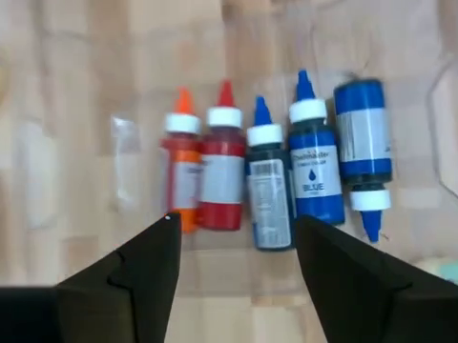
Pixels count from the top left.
Would a person carrying the red nozzle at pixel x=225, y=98 over to the blue-capped bottle at pixel x=365, y=162 have to move it toward the right or the left side of the photo? Answer: right
Which horizontal side of the robot's hand does the blue food-colour bottle at pixel x=312, y=144 occupy in the photo? Answer: right
Considering only the image's vertical axis, to reach the red nozzle, which way does the blue-capped bottle at pixel x=365, y=162 need to move? Answer: up
Is a 30 cm forward movement of the gripper going to undershoot the blue-capped bottle at pixel x=365, y=162 with the fingertips? Answer: Nope.
